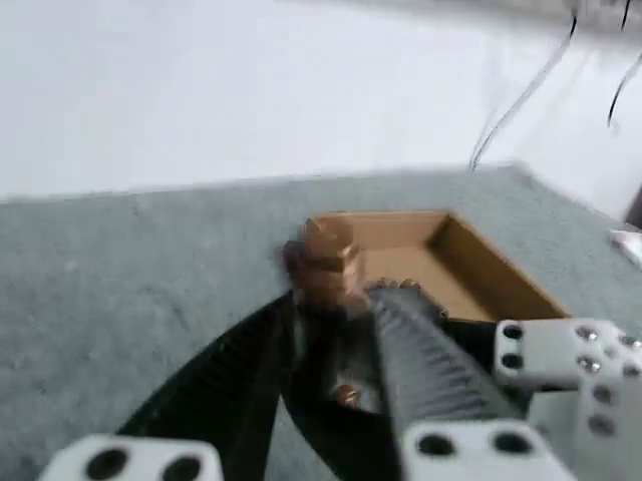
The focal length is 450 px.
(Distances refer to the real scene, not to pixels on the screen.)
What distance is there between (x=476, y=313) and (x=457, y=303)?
1.7cm

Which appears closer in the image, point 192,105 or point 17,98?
point 17,98

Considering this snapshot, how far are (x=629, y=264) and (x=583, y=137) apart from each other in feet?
1.450

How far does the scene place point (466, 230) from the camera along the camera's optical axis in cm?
41.5

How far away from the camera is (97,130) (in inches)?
15.99

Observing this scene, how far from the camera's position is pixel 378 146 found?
0.595m

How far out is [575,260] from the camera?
1.603ft

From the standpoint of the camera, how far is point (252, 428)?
89 mm

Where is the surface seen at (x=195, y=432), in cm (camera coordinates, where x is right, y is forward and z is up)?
(-2.2, 8.1, -3.4)

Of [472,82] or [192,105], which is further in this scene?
[472,82]

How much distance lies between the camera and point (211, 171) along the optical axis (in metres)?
0.487

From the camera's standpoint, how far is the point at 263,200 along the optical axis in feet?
1.562

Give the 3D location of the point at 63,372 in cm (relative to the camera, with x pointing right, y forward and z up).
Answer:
(-14.7, 25.9, -7.5)

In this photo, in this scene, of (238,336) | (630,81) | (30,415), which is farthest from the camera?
(630,81)

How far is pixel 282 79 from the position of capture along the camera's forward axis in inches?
18.64

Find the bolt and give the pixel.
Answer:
(327, 262)

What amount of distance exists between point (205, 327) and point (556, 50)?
0.660m

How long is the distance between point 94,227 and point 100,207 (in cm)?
3.4
